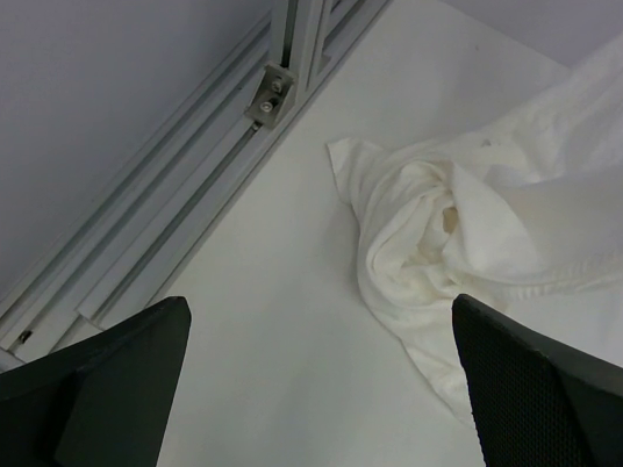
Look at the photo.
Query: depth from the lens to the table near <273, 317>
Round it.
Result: Close to 41 cm.
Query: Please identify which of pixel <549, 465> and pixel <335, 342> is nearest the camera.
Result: Pixel <549, 465> is closer to the camera.
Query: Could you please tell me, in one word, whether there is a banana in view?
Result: No
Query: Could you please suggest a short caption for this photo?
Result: White cloth between gripper fingers
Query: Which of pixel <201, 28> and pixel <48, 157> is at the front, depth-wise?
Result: Should be pixel <48, 157>.
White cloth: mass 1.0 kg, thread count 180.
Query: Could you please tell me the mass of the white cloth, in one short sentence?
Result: The white cloth has a mass of 1.0 kg.
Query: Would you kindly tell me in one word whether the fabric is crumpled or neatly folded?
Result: Crumpled
